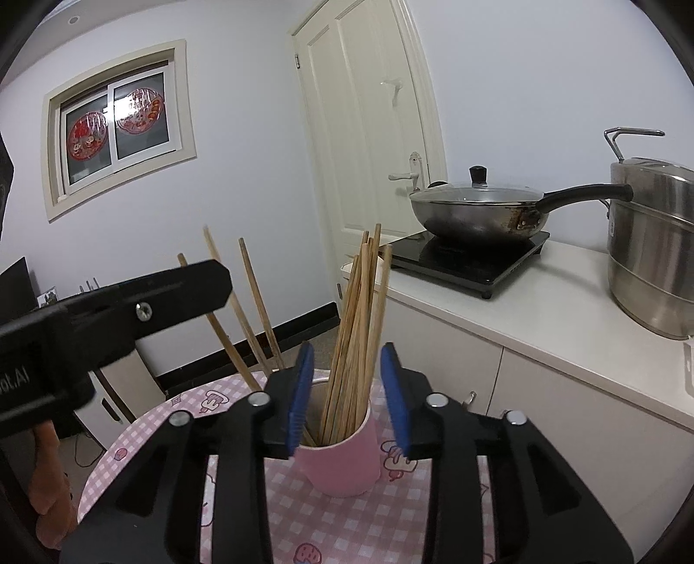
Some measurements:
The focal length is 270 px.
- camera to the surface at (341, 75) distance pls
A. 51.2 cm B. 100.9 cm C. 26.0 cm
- B.
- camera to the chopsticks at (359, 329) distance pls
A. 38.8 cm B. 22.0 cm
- B.
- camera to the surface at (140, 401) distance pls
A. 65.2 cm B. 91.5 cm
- B.
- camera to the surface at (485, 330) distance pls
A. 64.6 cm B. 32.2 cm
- B.
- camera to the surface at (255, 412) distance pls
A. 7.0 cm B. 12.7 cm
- A.
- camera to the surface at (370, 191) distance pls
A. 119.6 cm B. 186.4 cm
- A.
